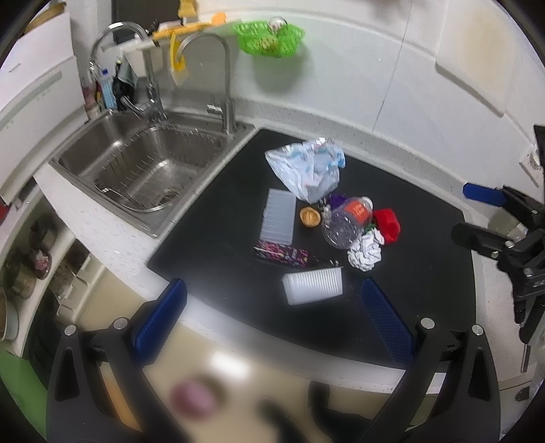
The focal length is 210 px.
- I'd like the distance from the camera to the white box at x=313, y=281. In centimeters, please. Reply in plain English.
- Roughly 25.1 cm from the viewpoint.
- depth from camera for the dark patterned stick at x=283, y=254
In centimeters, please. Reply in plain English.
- The camera is 29.8 cm from the dark patterned stick at x=283, y=254.
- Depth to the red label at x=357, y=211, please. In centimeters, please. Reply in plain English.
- I'd say 29.1 cm.
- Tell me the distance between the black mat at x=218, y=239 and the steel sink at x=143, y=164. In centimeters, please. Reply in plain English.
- Roughly 46.1 cm.
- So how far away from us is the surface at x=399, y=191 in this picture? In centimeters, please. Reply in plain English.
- Estimated at 44.0 cm.
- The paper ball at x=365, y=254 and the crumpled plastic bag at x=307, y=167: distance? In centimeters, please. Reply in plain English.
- Straight line: 18.8 cm.
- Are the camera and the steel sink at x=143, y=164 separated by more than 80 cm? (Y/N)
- N
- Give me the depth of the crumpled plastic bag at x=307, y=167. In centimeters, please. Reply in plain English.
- Somewhere near 37.7 cm.
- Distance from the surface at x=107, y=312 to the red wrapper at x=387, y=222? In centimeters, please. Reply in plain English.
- They're about 142.8 cm apart.
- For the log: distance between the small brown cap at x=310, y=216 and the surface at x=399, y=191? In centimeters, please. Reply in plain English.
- Close to 26.5 cm.
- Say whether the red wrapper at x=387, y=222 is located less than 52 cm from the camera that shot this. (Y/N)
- Y
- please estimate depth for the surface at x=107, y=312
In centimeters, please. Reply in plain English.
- About 88.3 cm from the camera.
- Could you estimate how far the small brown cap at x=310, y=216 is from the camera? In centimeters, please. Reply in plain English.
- It's 35.7 cm away.
